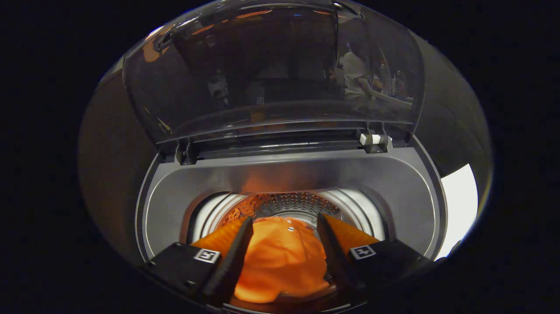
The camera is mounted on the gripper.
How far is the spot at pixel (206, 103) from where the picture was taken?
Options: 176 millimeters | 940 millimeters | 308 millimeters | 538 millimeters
176 millimeters
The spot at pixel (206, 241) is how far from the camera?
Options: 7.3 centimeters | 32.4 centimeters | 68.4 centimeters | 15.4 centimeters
7.3 centimeters
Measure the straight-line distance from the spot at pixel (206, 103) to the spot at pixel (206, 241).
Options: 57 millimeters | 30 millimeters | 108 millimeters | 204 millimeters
204 millimeters
